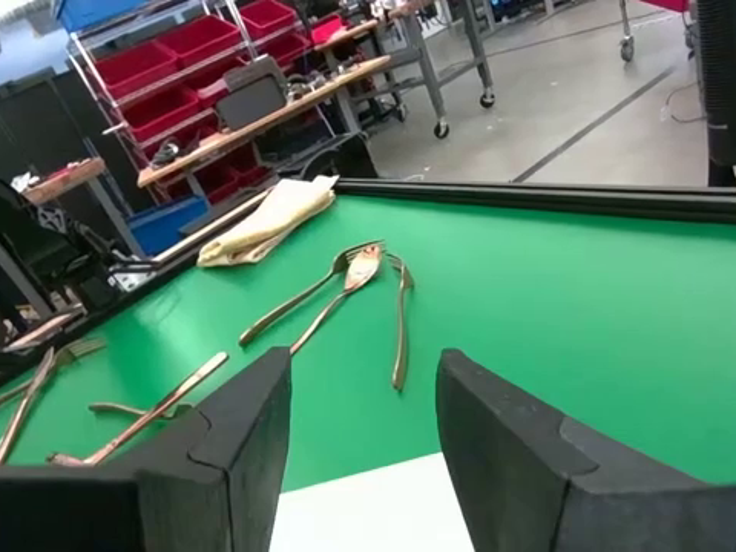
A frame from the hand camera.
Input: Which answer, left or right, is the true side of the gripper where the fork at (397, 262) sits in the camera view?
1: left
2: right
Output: 2: right
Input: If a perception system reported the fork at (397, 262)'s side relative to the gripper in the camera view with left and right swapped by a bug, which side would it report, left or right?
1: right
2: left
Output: 2: left
